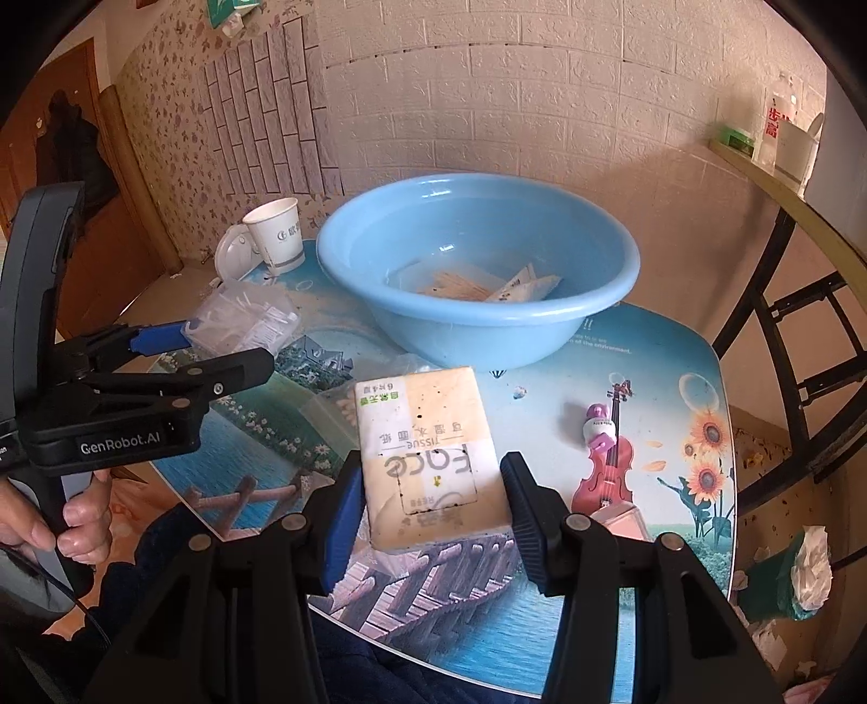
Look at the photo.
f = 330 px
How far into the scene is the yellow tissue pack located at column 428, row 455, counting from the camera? about 10.4 cm
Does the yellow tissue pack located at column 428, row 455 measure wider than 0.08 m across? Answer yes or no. no
